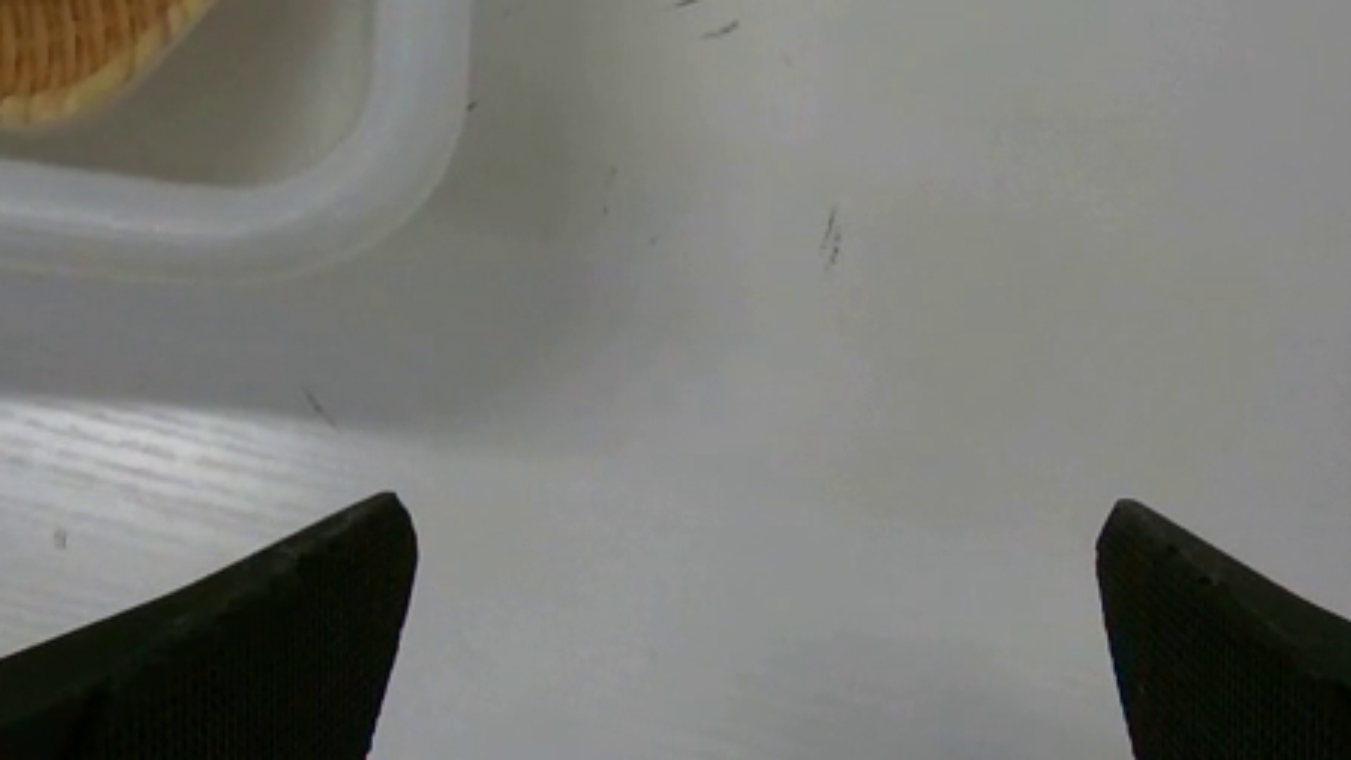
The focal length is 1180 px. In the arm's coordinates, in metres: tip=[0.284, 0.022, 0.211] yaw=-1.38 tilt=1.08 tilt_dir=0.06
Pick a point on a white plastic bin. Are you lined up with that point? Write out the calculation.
White plastic bin: at (301, 118)
Going straight down, the gripper lands at: (612, 567)
Gap right in the picture ≈ -0.094 m
Gap up in the picture ≈ 0.125 m
Picture right, in the arm's axes = (cos(yaw), sin(yaw)) = (cos(-1.38), sin(-1.38)) = (0.190, -0.982)
Picture up, in the arm's axes = (-sin(yaw), cos(yaw)) = (0.982, 0.190)
Move = gap right · picture right + gap up · picture up = -0.094 · (0.190, -0.982) + 0.125 · (0.982, 0.190) = (0.105, 0.116) m
Goal = tip + move = (0.284, 0.022) + (0.105, 0.116) = (0.389, 0.138) m
Distance to move = √(0.105² + 0.116²) = 0.156 m
Lined up (within 0.02 m)? 0.156 ≥ 0.02, so no
